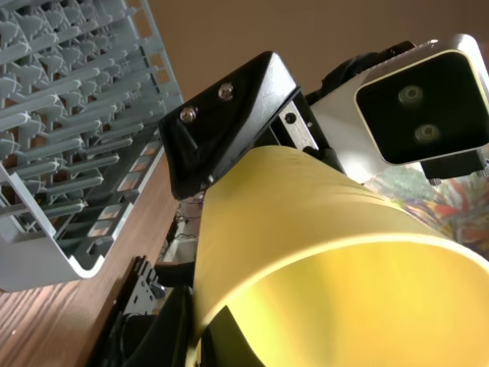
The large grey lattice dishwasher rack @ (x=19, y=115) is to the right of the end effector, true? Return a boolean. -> False
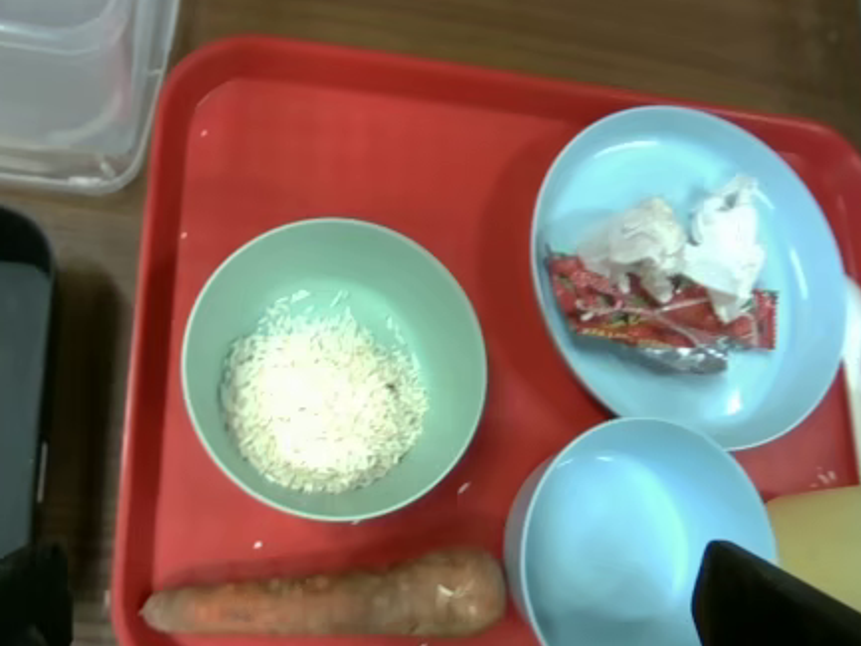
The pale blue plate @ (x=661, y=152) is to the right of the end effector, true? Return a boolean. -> True
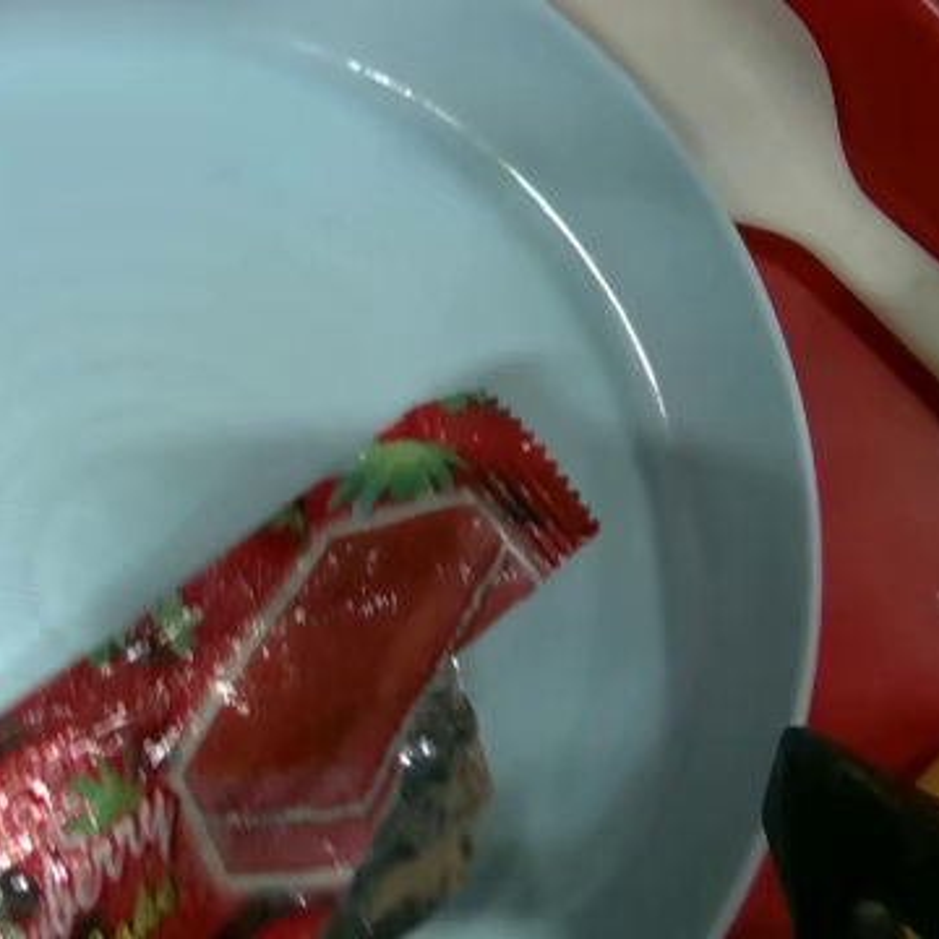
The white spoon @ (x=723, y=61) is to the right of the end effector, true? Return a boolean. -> True
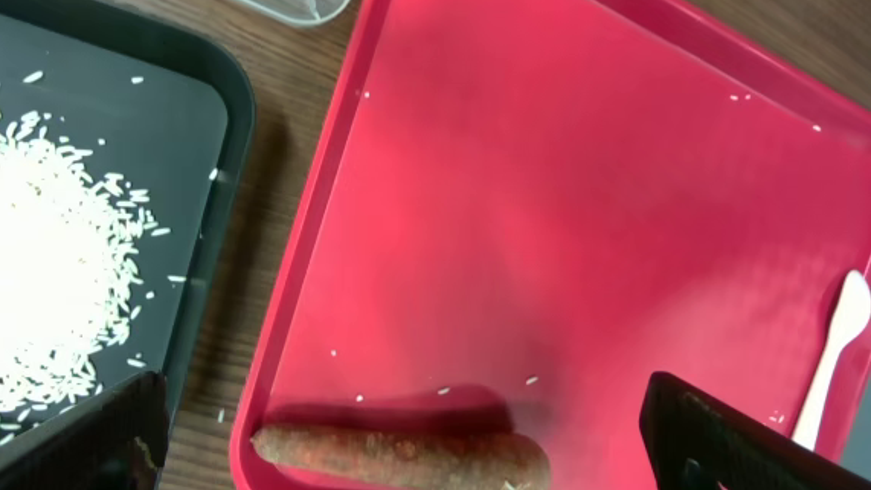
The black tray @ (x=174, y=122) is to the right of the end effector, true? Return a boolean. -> False
